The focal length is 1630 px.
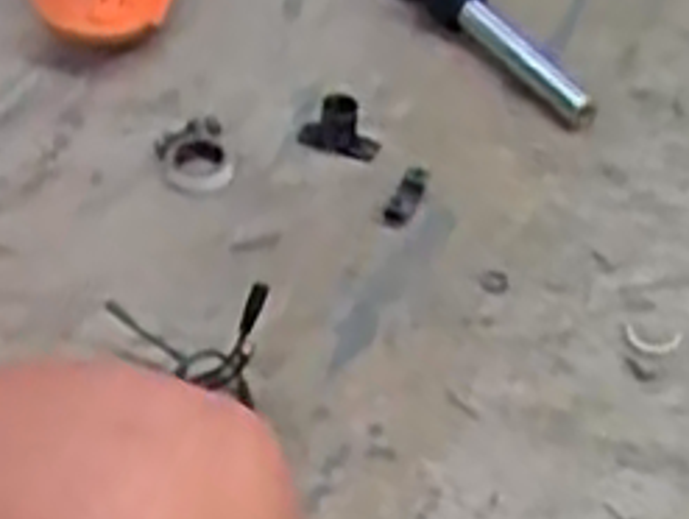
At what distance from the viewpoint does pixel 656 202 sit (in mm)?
1035

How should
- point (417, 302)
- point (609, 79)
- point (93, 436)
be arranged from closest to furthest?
point (93, 436)
point (417, 302)
point (609, 79)

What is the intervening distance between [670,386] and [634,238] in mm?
119

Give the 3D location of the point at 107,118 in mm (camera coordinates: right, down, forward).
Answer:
(-163, -97, 1127)

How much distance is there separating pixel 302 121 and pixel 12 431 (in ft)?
2.29

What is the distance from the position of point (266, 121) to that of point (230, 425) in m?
0.71

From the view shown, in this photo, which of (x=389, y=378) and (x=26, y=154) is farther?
(x=26, y=154)

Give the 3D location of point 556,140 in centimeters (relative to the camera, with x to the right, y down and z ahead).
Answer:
(13.9, -7.8, 106.4)

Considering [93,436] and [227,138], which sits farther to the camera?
[227,138]

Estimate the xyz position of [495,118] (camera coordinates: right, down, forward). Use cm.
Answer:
(10.2, -9.5, 109.9)

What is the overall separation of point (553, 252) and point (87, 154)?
321 millimetres

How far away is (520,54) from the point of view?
1.07 meters

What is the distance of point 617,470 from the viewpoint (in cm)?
91.4

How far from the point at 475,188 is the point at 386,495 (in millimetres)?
273

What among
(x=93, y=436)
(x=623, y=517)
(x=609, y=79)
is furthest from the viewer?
(x=609, y=79)

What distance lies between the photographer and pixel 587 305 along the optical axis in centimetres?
100.3

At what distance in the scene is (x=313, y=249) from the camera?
1039 millimetres

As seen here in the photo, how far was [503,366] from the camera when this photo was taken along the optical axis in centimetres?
96.9

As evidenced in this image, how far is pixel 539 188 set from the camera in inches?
41.61

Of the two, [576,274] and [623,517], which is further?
[576,274]

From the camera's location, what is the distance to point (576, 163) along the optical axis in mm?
1057

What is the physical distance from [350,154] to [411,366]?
0.17 meters

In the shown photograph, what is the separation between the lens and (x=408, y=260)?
1010 mm
